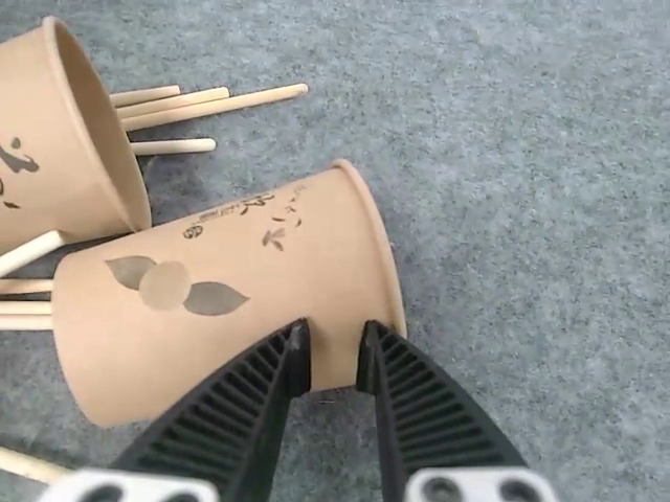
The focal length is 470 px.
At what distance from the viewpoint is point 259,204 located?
0.155 meters

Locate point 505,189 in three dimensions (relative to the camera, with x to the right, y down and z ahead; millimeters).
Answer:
(88, -29, 239)

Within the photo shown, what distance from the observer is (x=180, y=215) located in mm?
211

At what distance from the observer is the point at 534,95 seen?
0.268 m

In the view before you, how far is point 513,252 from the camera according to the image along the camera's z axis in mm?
225

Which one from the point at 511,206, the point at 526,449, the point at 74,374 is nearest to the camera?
the point at 74,374

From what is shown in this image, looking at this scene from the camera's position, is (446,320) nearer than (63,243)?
No

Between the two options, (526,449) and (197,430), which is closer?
(197,430)

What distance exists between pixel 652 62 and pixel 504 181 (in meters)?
0.150

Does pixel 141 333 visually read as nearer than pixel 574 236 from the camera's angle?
Yes

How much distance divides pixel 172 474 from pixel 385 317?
0.260ft

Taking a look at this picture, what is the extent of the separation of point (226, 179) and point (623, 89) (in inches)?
9.29

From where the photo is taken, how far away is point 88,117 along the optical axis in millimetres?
195

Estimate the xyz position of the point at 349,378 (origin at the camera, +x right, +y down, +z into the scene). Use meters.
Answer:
(0.006, 0.043, 0.155)

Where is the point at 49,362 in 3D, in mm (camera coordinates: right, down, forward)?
(-104, 43, 177)

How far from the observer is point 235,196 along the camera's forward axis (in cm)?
21.9

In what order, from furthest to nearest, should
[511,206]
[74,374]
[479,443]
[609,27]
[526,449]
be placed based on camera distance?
[609,27]
[511,206]
[526,449]
[74,374]
[479,443]

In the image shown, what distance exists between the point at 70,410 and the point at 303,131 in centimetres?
15.7

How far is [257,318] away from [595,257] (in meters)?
0.174

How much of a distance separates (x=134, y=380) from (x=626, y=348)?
20.2 cm

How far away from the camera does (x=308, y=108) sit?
246 mm

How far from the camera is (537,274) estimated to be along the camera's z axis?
221 millimetres

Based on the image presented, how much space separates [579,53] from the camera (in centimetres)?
29.1
